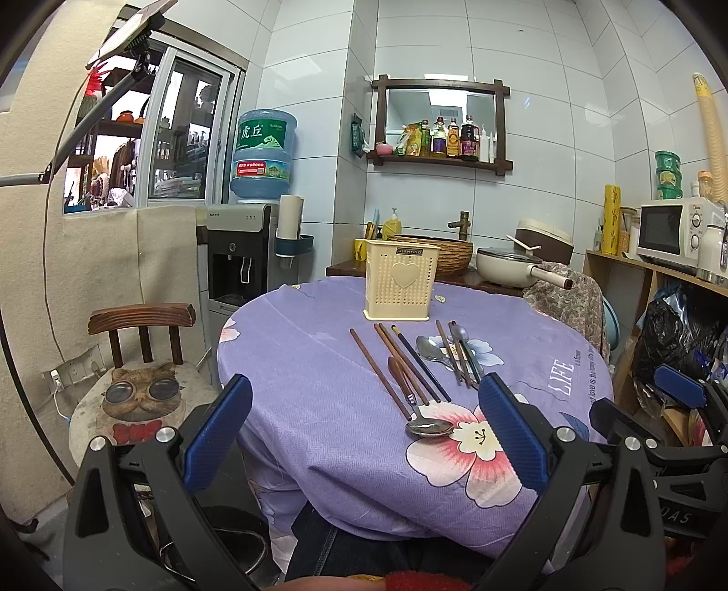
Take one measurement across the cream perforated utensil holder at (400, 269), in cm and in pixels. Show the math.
True size ≈ 13.9 cm
Opposite edges: (365, 279), (433, 282)
Apparent size = √((433 − 365)² + (282 − 279)²) = 68 px
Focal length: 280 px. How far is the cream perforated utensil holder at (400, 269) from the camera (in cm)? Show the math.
Depth = focal length × true size / apparent size = 280 × 13.9 / 68 = 57.2 cm
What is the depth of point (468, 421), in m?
0.265
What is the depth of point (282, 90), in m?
1.097
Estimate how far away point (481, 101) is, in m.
1.182
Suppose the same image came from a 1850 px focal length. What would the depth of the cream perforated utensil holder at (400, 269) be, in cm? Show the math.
Depth = focal length × true size / apparent size = 1850 × 13.9 / 68 = 378.2 cm
